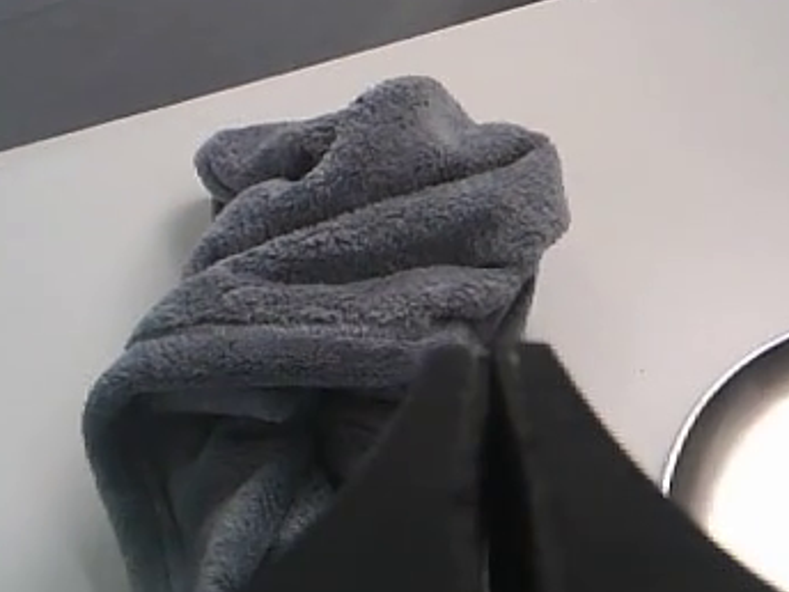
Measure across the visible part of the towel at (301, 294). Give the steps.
True span ~ 20.6 cm
Endpoints: (97, 485), (482, 125)
Span in pixels = sqrt((482 - 97)**2 + (485 - 125)**2) = 527 px
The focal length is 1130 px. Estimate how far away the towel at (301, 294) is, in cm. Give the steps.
Depth = focal length * true span / span in pixels = 1130 * 20.6 / 527 = 44.2 cm
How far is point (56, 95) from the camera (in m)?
1.092
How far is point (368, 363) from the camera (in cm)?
38.3
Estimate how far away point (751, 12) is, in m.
0.741
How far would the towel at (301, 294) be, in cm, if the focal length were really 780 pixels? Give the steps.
Depth = focal length * true span / span in pixels = 780 * 20.6 / 527 = 30.5 cm
